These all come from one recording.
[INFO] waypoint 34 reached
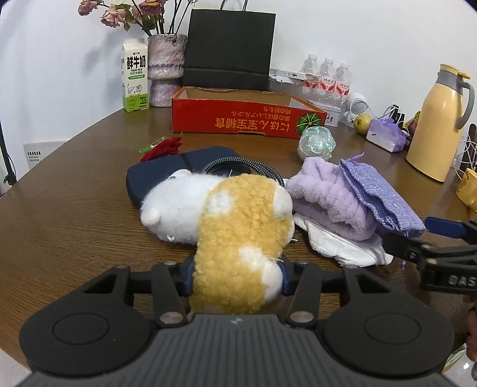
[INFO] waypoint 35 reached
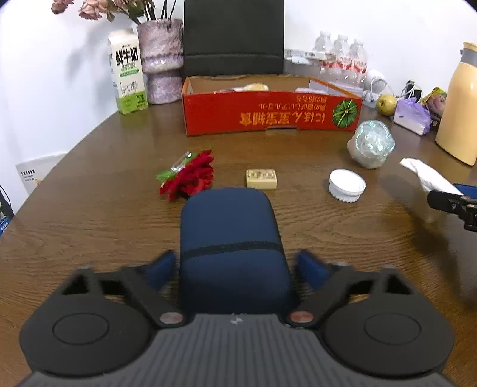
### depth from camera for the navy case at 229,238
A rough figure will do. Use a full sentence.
Looking through the camera, the navy case at 229,238 is about 132 millimetres away.

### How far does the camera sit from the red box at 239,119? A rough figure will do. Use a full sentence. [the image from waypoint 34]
From the lens, the red box at 239,119 is about 427 millimetres away.

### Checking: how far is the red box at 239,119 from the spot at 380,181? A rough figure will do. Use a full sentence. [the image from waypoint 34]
The 3D distance between the red box at 239,119 and the spot at 380,181 comes to 308 millimetres.

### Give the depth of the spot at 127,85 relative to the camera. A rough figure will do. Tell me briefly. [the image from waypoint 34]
The scene depth at the spot at 127,85 is 542 millimetres.

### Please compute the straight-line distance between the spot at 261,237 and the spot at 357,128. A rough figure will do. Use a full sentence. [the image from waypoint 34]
The distance separating the spot at 261,237 and the spot at 357,128 is roughly 672 millimetres.

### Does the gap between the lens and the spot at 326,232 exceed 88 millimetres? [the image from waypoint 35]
yes

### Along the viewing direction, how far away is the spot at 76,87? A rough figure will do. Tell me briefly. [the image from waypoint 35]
The depth of the spot at 76,87 is 562 millimetres.

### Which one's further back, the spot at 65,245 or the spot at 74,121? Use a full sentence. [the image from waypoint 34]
From the camera's viewpoint, the farther of the spot at 65,245 and the spot at 74,121 is the spot at 74,121.

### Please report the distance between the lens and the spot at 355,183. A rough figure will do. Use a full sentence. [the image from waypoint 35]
From the lens, the spot at 355,183 is about 216 millimetres away.

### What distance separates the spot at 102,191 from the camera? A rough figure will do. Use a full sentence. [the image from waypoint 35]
From the lens, the spot at 102,191 is about 237 millimetres away.

